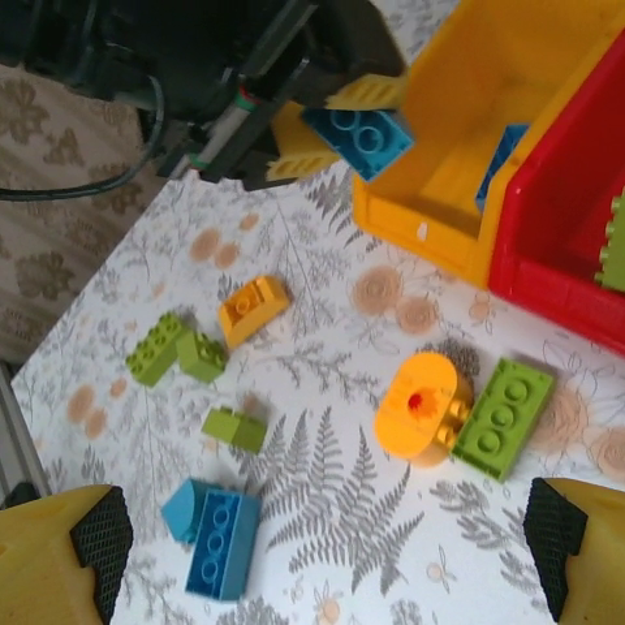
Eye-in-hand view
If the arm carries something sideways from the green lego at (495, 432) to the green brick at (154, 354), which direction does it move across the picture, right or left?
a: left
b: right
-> a
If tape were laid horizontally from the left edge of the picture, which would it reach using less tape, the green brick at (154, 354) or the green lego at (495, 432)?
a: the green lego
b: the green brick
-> b
